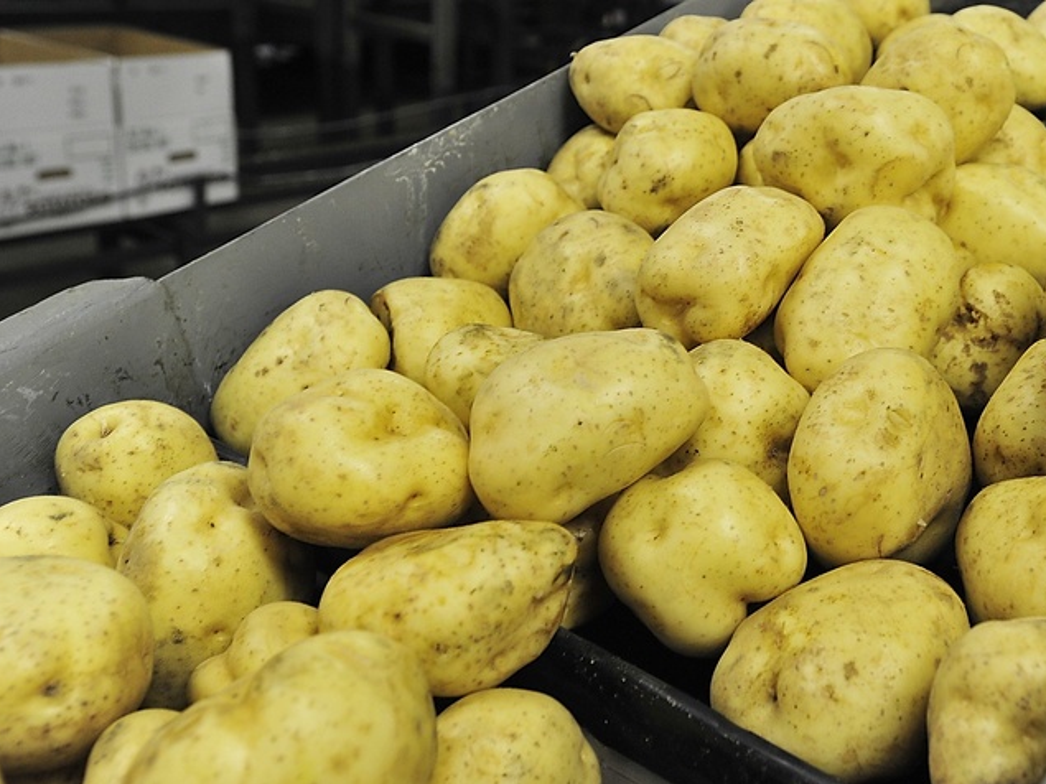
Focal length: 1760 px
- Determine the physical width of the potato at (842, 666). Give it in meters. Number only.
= 0.079
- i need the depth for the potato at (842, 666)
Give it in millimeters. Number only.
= 641
